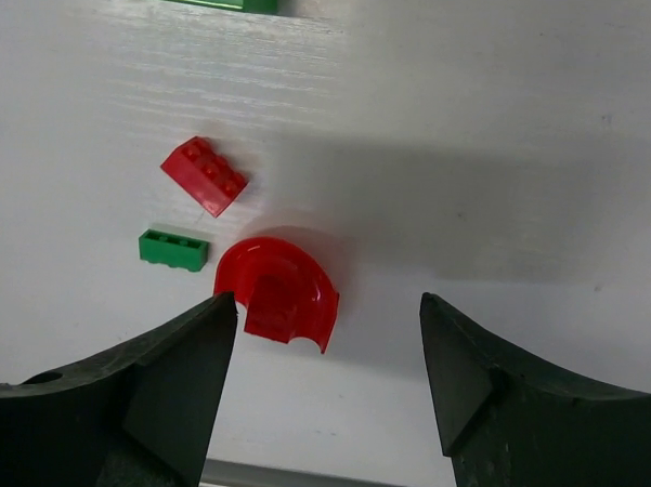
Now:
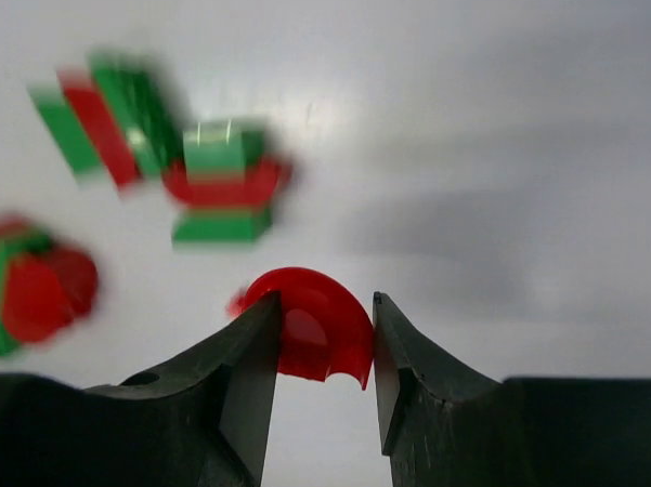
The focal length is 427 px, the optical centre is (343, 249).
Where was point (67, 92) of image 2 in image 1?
out of view
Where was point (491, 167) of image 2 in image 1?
out of view
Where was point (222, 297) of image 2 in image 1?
[158, 143]
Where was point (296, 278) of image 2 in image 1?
moved
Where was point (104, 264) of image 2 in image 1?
out of view
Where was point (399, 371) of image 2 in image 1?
on the gripper
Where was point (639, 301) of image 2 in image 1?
out of view
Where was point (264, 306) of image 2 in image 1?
on the gripper
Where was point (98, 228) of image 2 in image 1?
out of view
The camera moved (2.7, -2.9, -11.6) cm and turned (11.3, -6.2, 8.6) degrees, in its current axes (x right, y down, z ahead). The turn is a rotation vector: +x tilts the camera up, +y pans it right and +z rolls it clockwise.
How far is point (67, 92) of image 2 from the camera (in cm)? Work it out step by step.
Same point in image 1: out of view, so can't triangulate
Depth by eye ≈ 21.1 cm
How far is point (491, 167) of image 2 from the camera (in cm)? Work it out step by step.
Same point in image 1: out of view, so can't triangulate
Depth by eye ≈ 22.4 cm
